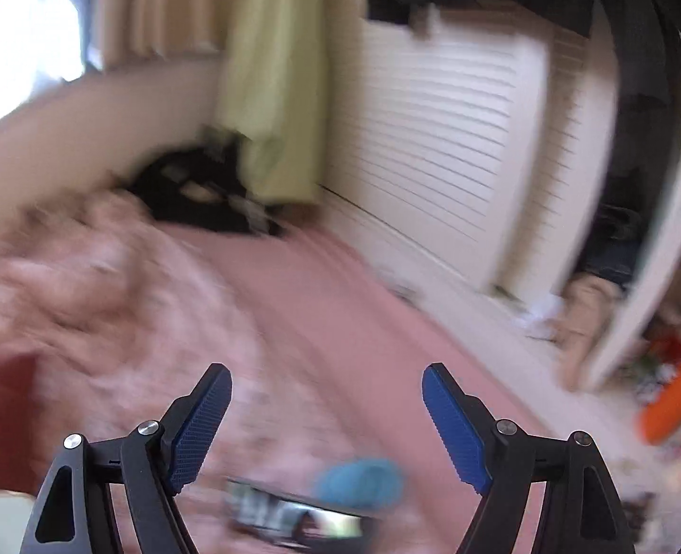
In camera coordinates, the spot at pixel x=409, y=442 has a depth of 0.350 m.
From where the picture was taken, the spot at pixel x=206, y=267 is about 0.586 m away.
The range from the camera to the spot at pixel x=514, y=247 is 0.420 m.
